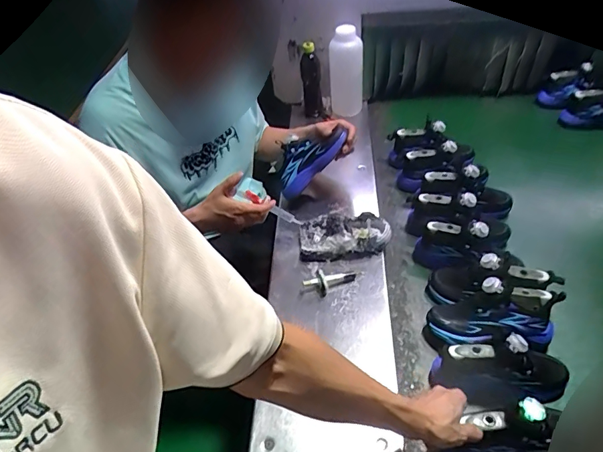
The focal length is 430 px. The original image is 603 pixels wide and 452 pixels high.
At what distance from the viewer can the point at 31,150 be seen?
0.663 feet

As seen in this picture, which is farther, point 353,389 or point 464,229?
point 464,229

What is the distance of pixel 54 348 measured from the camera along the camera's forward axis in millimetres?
222

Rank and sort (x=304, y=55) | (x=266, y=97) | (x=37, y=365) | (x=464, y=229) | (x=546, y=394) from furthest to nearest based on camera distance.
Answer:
(x=266, y=97) → (x=304, y=55) → (x=464, y=229) → (x=546, y=394) → (x=37, y=365)

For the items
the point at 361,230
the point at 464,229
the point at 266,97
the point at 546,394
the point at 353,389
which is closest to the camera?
the point at 353,389

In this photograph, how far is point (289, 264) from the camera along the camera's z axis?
0.952m

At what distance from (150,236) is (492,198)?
2.878ft

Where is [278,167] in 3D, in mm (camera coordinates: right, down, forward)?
(-57, -143, 1056)

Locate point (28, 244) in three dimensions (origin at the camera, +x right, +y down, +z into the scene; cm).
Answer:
(-12.7, 0.9, 20.1)

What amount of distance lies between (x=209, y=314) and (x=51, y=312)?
0.112 meters

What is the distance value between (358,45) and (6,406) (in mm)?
1204

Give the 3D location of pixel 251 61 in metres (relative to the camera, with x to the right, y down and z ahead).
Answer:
(-0.144, -0.477, 1.253)

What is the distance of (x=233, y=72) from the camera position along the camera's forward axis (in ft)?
4.078

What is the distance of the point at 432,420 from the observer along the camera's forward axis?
0.516m

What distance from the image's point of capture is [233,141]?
3.536 feet

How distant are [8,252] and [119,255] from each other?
5.4cm

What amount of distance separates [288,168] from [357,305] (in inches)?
14.66

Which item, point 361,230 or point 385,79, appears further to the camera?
point 385,79

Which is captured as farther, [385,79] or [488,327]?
[385,79]

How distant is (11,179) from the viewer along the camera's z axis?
191mm

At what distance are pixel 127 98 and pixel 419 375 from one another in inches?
29.88

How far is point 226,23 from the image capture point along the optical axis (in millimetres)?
1297

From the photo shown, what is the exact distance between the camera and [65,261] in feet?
0.706
